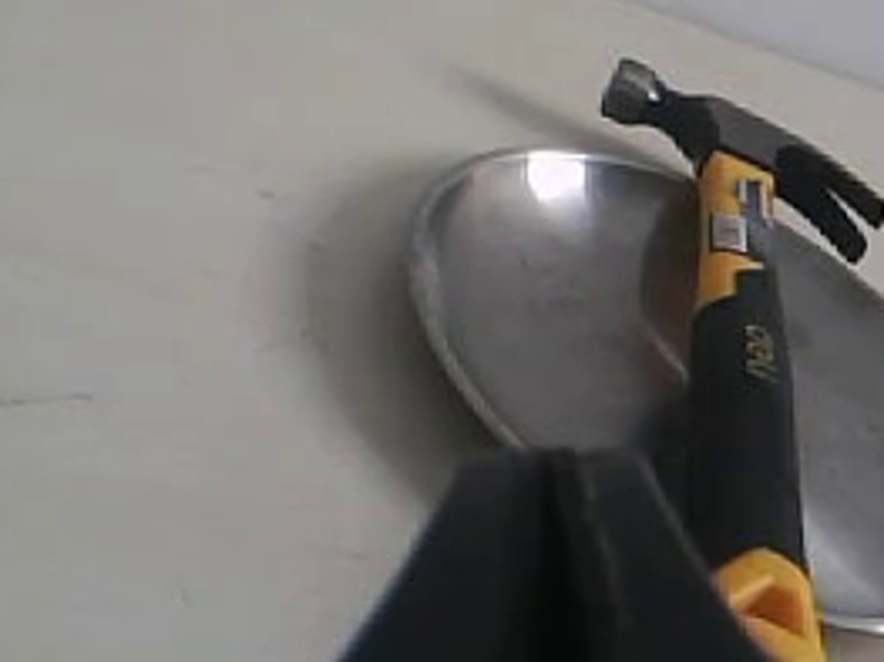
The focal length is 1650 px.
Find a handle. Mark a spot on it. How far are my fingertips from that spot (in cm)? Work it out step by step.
Where the fingertips would meet: pixel (565, 571), depth ≈ 12.0 cm
Handle: pixel (737, 505), depth ≈ 39.0 cm
Ahead = object depth − fingertip depth = 39.0 − 12.0 = 27.0 cm
Right of the fingertips ≈ 4.4 cm
Down from the fingertips ≈ 5.7 cm
Total distance = √(ahead² + right² + down²) = √(27.0² + 4.4² + 5.7²) = 27.9 cm
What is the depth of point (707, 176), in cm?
53.9
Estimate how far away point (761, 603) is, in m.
0.366
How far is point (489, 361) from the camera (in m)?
0.456
